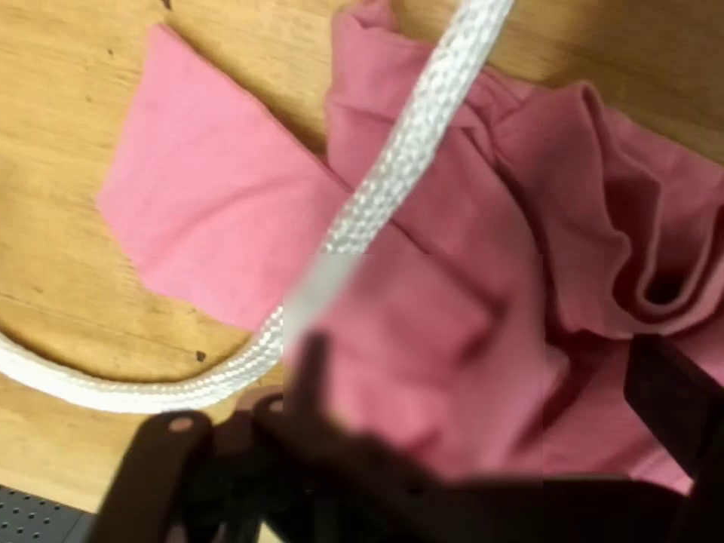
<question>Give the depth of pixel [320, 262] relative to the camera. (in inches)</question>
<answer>8 inches</answer>
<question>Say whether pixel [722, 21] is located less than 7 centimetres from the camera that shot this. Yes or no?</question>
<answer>no</answer>
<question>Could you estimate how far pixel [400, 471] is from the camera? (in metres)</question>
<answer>0.09 metres</answer>
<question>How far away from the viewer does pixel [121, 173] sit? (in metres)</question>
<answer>0.21 metres</answer>
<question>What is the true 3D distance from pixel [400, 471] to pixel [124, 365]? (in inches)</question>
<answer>8 inches</answer>
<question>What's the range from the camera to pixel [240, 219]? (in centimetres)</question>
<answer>19 centimetres</answer>
